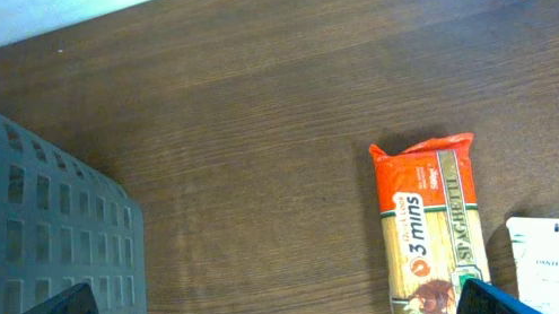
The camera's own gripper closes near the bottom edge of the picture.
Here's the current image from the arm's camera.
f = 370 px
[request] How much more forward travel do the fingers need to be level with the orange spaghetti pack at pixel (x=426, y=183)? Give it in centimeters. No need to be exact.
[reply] 22 centimeters
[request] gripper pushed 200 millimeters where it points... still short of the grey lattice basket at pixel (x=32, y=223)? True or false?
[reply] false
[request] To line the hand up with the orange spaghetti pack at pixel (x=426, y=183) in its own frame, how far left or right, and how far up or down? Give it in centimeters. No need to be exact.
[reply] right: 13 centimeters, down: 8 centimeters
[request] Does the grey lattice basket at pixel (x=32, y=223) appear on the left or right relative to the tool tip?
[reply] left
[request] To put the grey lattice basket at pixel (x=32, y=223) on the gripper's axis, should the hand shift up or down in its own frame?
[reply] down
